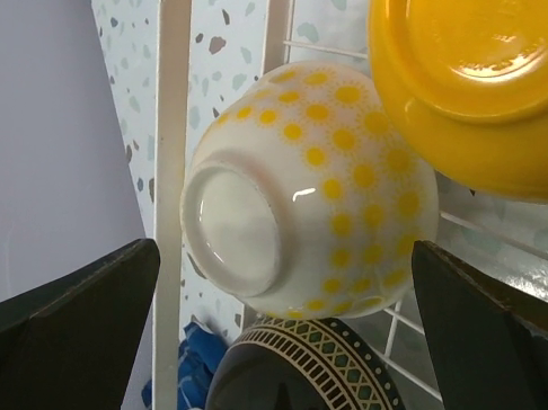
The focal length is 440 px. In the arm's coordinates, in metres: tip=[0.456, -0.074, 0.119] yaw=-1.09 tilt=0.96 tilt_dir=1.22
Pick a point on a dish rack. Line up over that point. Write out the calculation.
Dish rack: at (529, 244)
Where the gripper would land: (287, 246)
Offset right in the picture ~ 0.047 m
Offset up in the picture ~ -0.014 m
Picture right, in the arm's axes = (cos(yaw), sin(yaw)) = (cos(-1.09), sin(-1.09)) = (0.462, -0.887)
Picture up, in the arm's axes = (-sin(yaw), cos(yaw)) = (0.887, 0.462)
Move = offset right * picture right + offset up * picture up = 0.047 * (0.462, -0.887) + (-0.014) * (0.887, 0.462) = (0.009, -0.048) m
Target = tip + move = (0.456, -0.074) + (0.009, -0.048) = (0.465, -0.122) m
Length of the move = sqrt(0.009**2 + (-0.048)**2) = 0.049 m
Lined up before moving (within 0.02 m)? 0.049 >= 0.02, so no
